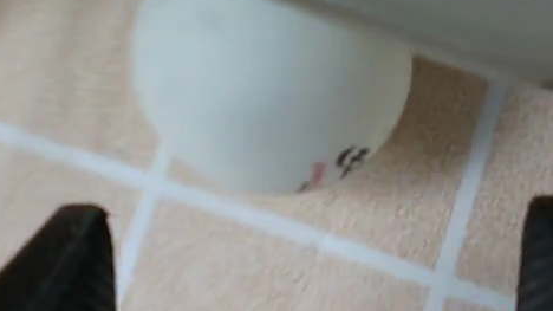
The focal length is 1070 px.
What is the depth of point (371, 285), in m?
0.163
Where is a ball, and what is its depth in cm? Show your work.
Location: (271, 86)
Edges: (131, 55), (386, 138)
Apparent size = sqrt((386 - 131)**2 + (138 - 55)**2) = 268 px
Real size ~ 3.7 cm
Depth = focal length * real size / apparent size = 1070 * 3.7 / 268 = 14.8 cm
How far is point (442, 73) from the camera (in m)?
0.170
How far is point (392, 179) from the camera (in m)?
0.167
